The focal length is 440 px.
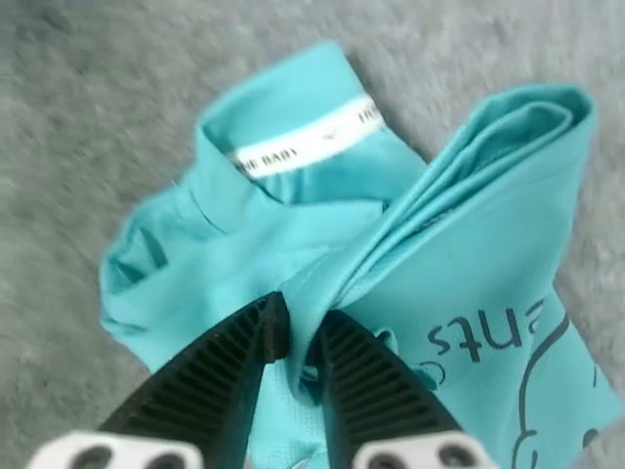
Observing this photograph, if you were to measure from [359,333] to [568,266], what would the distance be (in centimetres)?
10.8

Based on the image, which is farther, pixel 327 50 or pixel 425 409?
pixel 327 50

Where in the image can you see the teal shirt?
(294, 225)

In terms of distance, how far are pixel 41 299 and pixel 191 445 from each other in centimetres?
11.7

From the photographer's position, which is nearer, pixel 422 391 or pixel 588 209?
pixel 422 391

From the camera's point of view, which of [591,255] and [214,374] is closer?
[214,374]

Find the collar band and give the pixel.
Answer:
(308, 147)

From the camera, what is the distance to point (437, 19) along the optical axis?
0.151 metres

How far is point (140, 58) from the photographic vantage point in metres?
0.146

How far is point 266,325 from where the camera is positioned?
4.51 inches

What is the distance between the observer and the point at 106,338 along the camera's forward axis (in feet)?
0.547

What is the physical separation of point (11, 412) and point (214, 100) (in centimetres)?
14.4

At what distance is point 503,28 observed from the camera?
15.3 centimetres

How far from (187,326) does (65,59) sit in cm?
9.6

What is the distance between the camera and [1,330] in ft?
0.535

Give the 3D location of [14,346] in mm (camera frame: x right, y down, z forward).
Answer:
(-115, 42, 165)

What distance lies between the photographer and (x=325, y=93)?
5.43 inches

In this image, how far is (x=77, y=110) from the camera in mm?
148

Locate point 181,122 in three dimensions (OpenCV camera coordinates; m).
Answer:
(-0.049, -0.039, 0.152)
